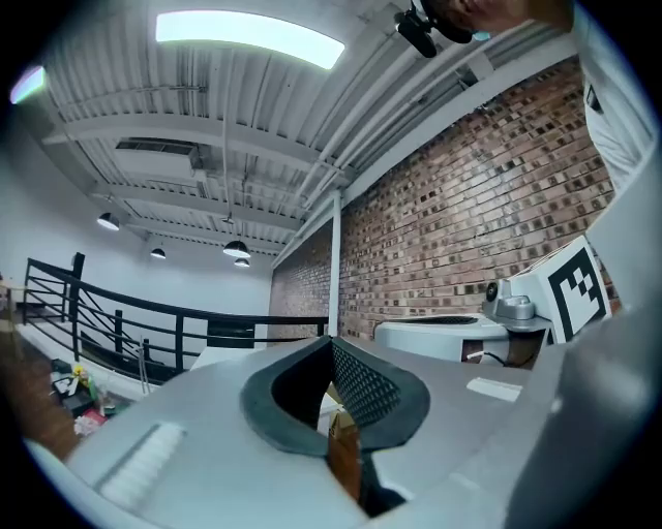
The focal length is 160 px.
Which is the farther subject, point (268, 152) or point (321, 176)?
point (321, 176)

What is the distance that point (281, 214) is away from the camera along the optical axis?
344.6 centimetres

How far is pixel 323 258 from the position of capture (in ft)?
7.759

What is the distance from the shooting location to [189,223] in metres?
3.747

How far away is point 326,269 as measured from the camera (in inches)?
86.93

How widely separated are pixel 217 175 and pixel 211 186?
2.842ft

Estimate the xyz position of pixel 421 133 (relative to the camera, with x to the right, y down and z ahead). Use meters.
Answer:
(0.793, -1.119, 1.018)

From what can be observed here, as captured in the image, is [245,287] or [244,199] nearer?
[244,199]

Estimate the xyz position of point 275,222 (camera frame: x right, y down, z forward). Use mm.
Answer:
(-1220, -888, 3348)

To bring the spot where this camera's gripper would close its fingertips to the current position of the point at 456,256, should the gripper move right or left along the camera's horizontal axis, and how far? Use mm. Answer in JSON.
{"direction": "right", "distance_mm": 732}

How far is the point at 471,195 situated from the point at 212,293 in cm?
695.9

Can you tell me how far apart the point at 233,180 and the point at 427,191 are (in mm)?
2465

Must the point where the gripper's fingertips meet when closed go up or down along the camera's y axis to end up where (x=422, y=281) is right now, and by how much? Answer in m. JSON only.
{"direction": "down", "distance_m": 0.076}

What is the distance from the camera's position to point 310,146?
5.693ft

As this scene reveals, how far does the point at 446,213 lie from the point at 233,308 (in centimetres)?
664.7

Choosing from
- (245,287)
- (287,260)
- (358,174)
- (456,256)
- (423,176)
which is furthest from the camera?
(245,287)

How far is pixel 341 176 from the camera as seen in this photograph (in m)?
1.868

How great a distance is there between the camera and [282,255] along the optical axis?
16.121ft

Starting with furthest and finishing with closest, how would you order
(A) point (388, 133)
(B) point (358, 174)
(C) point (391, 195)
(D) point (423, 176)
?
(B) point (358, 174) → (A) point (388, 133) → (C) point (391, 195) → (D) point (423, 176)

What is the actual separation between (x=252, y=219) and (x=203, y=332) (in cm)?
479.4

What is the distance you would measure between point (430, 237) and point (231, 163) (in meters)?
2.736

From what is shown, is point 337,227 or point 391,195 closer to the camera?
point 391,195

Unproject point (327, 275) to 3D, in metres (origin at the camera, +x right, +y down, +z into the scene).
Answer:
(-0.039, 0.183, 2.160)

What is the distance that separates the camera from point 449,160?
820 mm

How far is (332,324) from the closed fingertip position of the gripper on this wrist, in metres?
1.527

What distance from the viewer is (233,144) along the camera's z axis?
1.314 metres

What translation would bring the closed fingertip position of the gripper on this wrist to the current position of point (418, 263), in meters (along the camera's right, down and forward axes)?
(0.599, -0.041, 0.886)
